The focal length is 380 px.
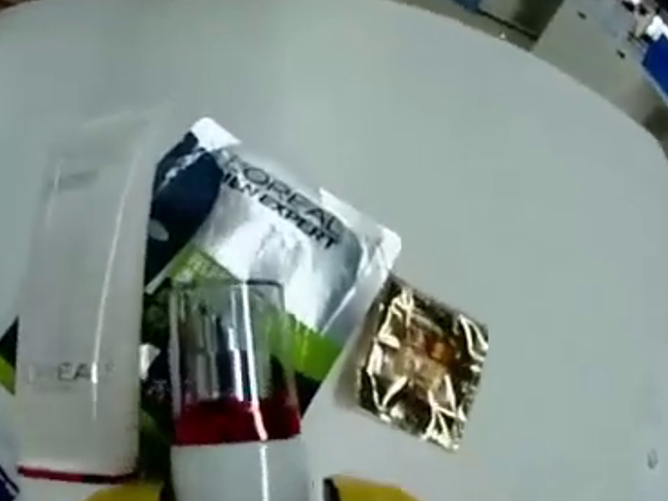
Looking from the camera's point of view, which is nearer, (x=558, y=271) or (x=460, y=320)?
(x=460, y=320)

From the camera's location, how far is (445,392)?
0.156m

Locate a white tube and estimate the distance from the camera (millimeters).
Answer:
(84,314), 99 millimeters

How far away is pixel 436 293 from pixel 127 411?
0.144 m

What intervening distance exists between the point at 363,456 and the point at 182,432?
0.077 metres

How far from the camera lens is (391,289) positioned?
17.2cm

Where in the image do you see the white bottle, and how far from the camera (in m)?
(238,496), 0.080 m

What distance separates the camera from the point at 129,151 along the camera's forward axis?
0.450 feet

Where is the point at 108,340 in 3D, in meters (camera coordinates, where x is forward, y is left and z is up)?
(0.099, 0.068, -0.026)

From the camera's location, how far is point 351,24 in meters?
0.298

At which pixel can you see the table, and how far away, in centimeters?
(547, 115), 33.6 centimeters

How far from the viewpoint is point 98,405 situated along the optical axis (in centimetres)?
8.8

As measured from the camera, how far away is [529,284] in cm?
20.6

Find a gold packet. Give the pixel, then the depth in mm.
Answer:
(423,365), 158 mm

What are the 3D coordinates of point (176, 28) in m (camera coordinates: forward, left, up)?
(0.237, 0.106, 0.175)

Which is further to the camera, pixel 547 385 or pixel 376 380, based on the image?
pixel 547 385

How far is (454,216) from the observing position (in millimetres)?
210

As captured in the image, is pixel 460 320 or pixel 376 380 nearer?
pixel 376 380

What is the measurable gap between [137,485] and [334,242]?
0.416 ft

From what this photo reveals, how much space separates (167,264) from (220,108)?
10.5 centimetres

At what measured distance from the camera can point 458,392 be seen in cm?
15.7
